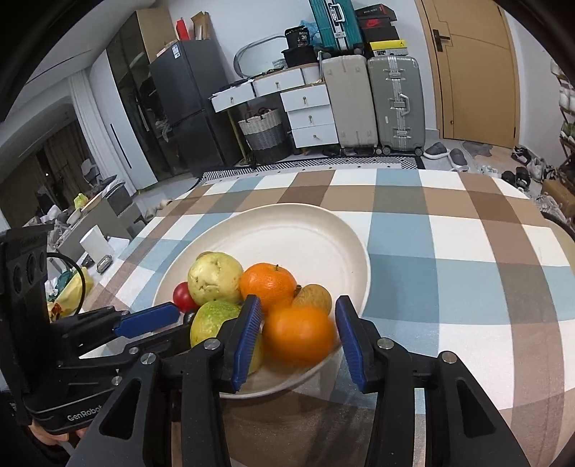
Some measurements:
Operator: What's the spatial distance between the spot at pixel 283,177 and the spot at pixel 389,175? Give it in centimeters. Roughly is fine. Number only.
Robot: 16
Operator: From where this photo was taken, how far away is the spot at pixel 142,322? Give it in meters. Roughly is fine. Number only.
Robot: 0.13
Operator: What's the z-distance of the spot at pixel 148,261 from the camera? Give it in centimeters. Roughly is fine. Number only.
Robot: 26
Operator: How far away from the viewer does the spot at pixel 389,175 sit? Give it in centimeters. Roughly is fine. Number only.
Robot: 26
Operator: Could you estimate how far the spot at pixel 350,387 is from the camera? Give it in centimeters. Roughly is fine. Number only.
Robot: 10
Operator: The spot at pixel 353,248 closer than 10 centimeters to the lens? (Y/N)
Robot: N.
